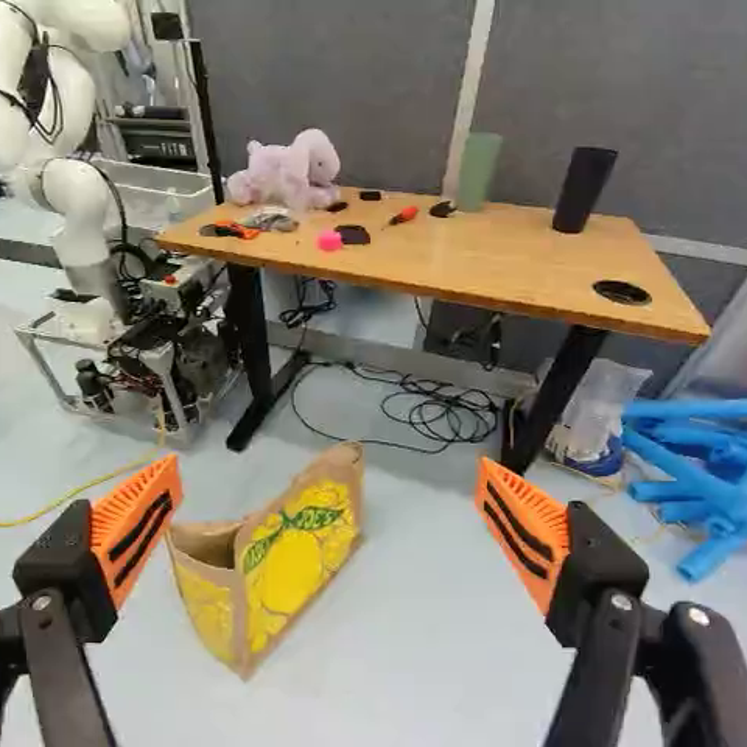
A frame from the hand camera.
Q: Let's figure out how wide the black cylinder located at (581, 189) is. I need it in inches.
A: Just about 3.1 in.
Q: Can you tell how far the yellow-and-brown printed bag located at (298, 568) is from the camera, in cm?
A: Its depth is about 87.3 cm.
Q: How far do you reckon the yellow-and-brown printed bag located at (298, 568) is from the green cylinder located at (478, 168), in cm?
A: About 106.8 cm apart.
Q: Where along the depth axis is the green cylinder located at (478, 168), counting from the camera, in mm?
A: It's 918 mm away.
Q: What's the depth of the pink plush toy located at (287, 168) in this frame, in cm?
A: It's roughly 91.2 cm from the lens.
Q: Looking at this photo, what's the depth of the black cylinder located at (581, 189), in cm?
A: 81.4 cm.
